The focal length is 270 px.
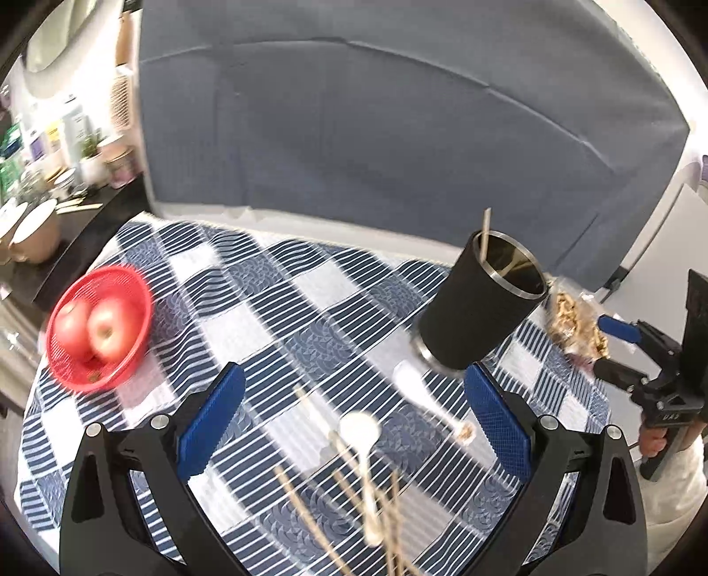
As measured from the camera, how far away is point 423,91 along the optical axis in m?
0.305

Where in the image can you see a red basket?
(100, 328)

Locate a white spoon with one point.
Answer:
(361, 432)

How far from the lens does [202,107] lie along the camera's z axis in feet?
1.054

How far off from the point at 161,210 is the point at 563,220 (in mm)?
856

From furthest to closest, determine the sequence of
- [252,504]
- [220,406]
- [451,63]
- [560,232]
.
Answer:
1. [560,232]
2. [451,63]
3. [252,504]
4. [220,406]

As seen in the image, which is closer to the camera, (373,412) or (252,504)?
(252,504)

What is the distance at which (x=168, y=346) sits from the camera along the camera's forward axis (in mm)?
272

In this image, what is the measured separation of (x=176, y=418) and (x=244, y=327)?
0.266 meters

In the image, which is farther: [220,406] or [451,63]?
[451,63]

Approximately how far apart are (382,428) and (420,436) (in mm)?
47

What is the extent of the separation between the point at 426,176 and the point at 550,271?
15.83 inches

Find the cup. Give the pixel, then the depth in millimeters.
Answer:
(480,306), 250 millimeters

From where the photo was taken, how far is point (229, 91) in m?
0.307

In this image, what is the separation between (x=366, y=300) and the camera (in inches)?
15.36

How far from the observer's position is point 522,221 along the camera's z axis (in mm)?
449

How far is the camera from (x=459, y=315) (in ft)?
0.906

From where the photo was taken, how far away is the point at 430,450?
261 mm

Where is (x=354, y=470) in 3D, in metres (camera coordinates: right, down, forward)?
(0.002, 0.185, 0.233)

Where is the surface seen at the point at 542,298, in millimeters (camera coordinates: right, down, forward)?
(190, 10, 227)
